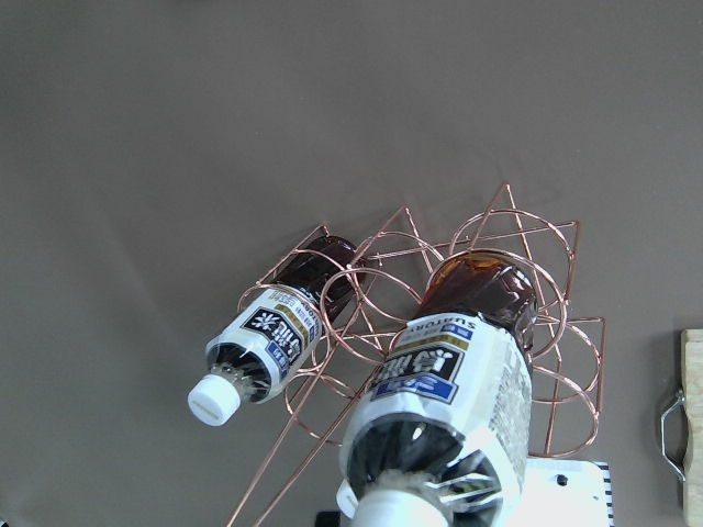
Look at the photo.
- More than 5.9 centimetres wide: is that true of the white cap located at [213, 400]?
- no
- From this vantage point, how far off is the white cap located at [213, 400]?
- 31.5 centimetres
